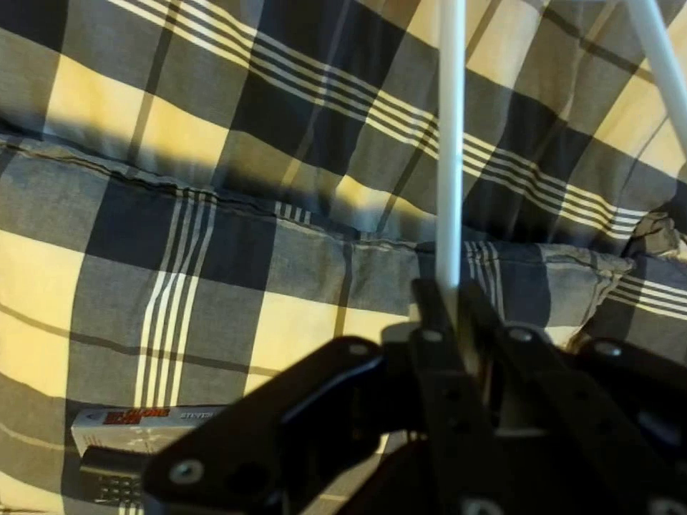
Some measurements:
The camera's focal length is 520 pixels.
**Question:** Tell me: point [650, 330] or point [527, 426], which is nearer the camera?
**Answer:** Pretty sure it's point [527, 426].

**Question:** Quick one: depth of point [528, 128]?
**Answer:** It's roughly 23.0 inches from the lens.

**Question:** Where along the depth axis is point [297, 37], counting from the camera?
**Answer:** 19.2 inches or so.

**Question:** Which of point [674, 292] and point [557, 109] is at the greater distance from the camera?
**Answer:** Point [674, 292] is the more distant one.

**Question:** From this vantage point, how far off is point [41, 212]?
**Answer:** 16.7 inches, roughly.

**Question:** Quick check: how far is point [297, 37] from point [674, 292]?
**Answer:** 22.5 inches or so.

